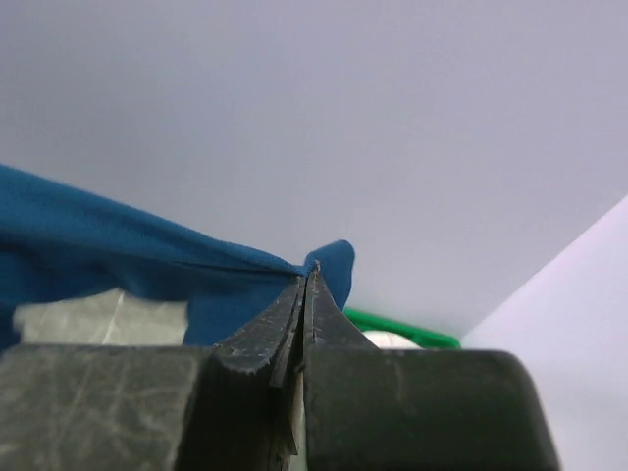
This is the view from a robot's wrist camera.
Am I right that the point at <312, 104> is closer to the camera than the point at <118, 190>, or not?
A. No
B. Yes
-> B
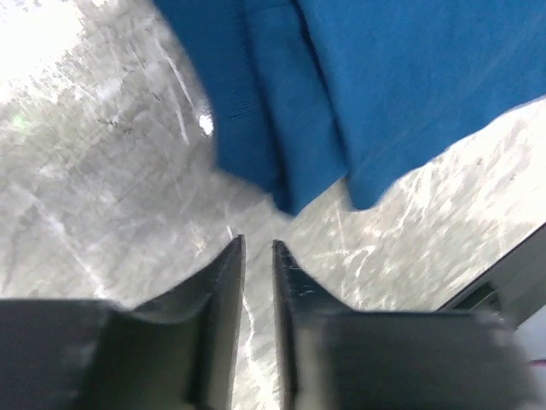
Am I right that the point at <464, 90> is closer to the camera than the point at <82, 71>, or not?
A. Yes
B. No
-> B
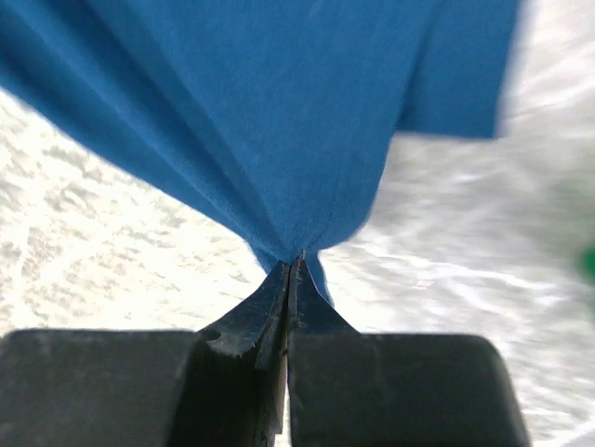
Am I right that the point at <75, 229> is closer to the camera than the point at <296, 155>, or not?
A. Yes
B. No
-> B
